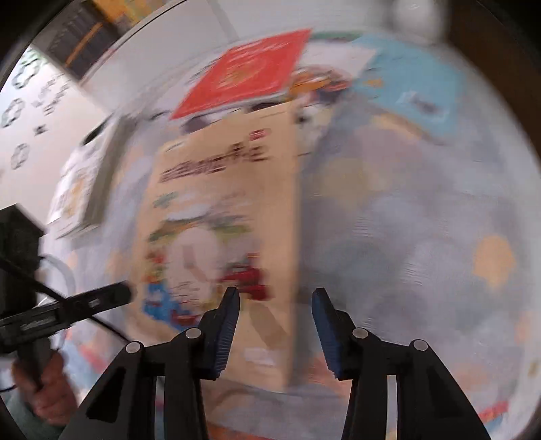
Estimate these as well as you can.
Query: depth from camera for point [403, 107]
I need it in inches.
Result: about 6.2 inches
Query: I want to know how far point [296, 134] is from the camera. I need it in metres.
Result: about 0.179 metres
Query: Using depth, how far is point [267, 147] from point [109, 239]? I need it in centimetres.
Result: about 25.4 centimetres
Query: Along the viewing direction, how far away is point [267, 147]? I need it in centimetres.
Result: about 17.8 centimetres
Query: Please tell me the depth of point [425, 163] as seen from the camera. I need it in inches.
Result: about 5.5 inches
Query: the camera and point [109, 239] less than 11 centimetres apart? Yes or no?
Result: no
